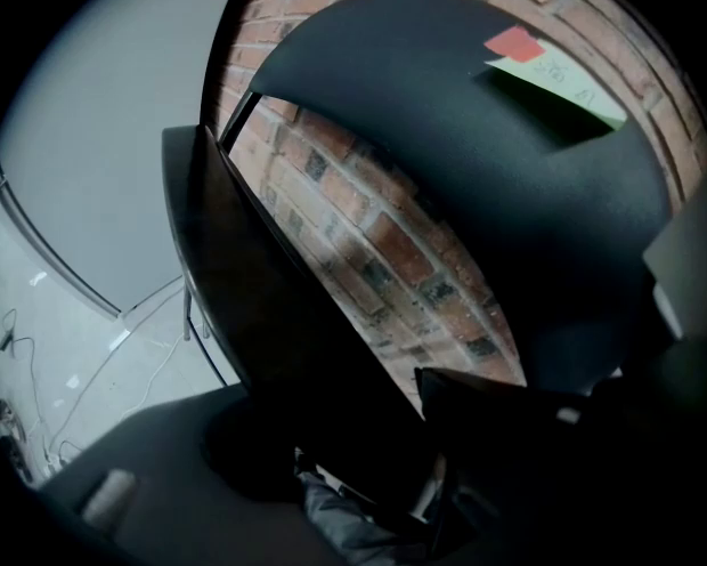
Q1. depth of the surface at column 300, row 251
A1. Approximately 0.350 m.

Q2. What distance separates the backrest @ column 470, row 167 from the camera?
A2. Approximately 0.123 m.

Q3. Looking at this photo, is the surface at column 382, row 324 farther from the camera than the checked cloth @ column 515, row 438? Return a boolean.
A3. I can't answer that: there isn't a checked cloth in the photo.

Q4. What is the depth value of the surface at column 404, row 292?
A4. Approximately 0.248 m.

